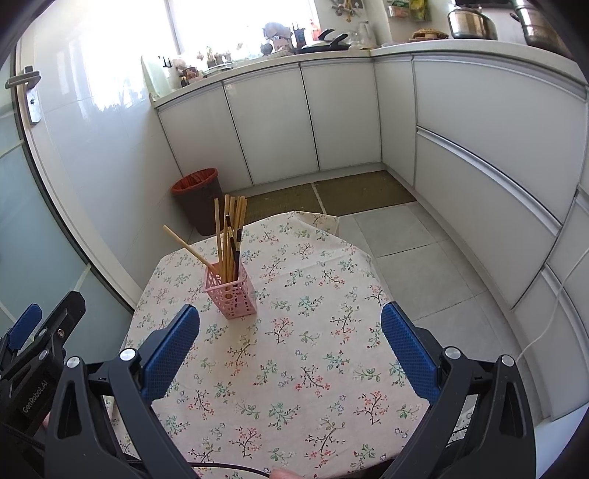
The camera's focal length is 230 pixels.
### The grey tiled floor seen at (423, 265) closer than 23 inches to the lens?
no

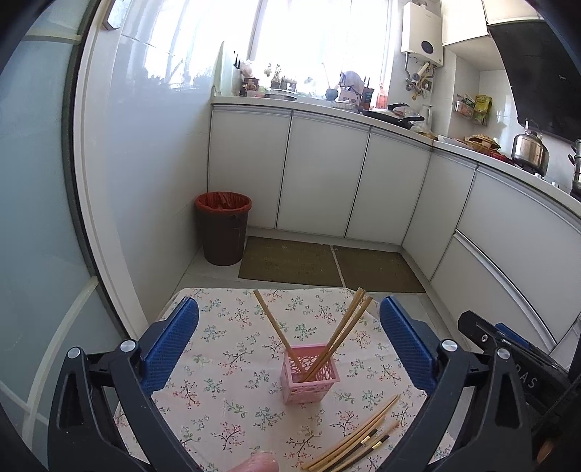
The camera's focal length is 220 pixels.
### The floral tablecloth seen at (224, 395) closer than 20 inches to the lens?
yes

